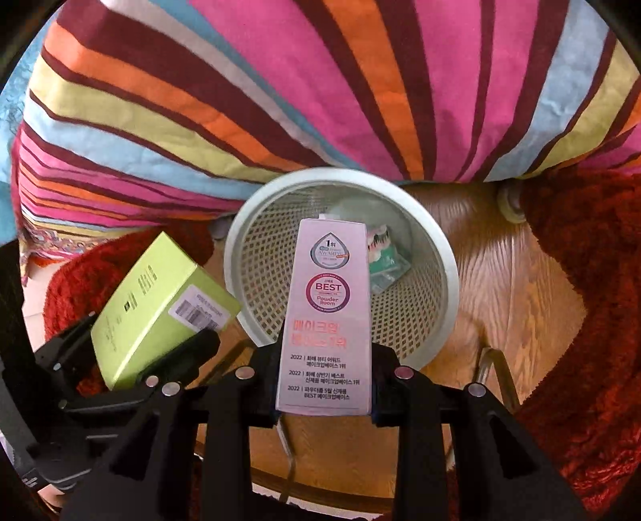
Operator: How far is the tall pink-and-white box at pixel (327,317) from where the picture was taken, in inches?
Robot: 3.4 inches
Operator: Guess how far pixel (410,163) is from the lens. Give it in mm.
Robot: 191 millimeters
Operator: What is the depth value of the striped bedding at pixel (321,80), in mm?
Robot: 91 millimeters
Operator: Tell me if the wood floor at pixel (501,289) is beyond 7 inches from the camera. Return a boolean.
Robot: True
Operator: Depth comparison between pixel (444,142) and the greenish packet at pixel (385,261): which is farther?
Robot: The greenish packet at pixel (385,261)
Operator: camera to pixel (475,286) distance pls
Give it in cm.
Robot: 40.2 centimeters
